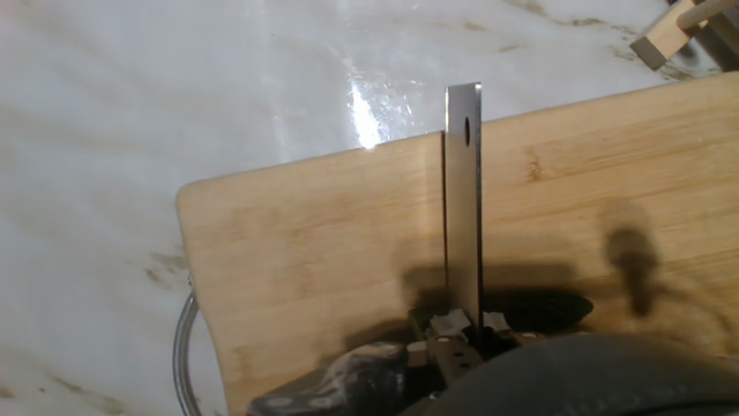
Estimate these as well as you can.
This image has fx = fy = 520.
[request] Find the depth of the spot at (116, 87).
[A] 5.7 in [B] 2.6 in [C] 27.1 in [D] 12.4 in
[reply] [D] 12.4 in
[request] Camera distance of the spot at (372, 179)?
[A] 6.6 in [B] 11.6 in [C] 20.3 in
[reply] [B] 11.6 in
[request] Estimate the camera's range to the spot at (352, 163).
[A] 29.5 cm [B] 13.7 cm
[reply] [A] 29.5 cm
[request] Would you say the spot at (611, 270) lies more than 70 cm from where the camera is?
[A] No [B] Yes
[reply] [A] No
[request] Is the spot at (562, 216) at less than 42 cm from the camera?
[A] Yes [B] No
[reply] [A] Yes
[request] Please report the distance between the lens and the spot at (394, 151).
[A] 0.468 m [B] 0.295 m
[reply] [B] 0.295 m
